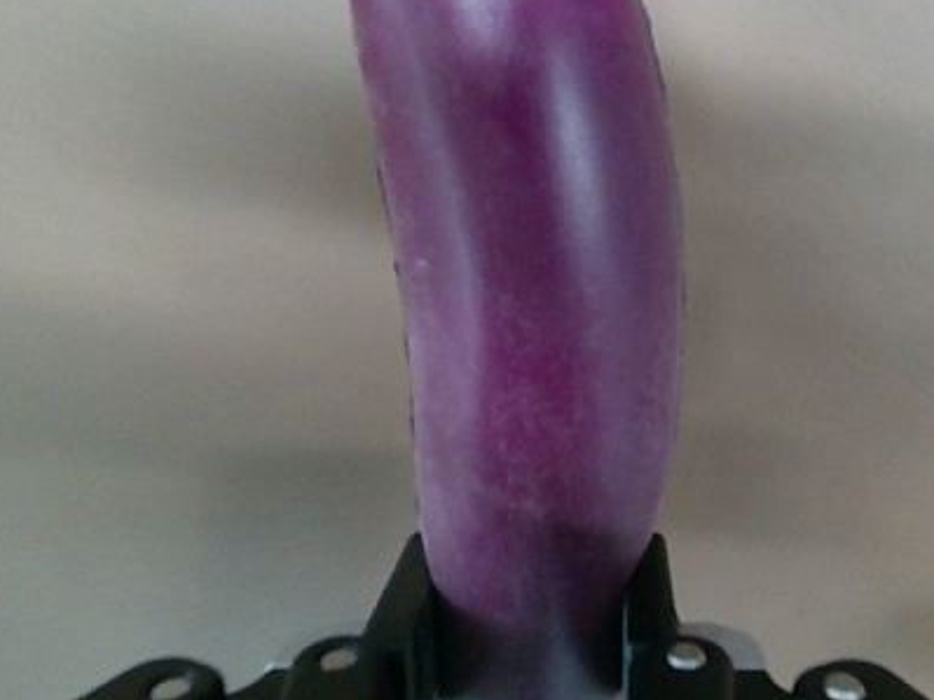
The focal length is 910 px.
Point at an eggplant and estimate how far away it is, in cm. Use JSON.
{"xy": [502, 29], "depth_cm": 9.1}
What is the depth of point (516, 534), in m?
0.12
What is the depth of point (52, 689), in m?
0.22
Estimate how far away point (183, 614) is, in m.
0.21
